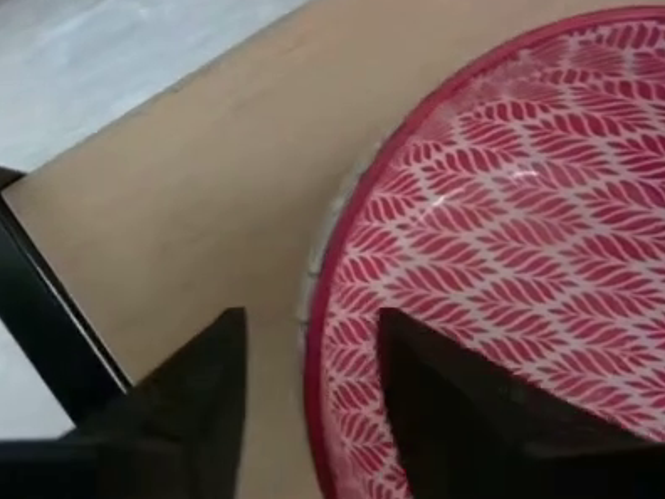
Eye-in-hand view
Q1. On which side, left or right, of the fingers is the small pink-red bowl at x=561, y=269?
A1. Right

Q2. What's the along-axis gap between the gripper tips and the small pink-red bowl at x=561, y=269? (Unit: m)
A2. 0.021 metres

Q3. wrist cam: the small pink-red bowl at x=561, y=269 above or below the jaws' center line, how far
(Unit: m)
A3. Up 0.005 metres

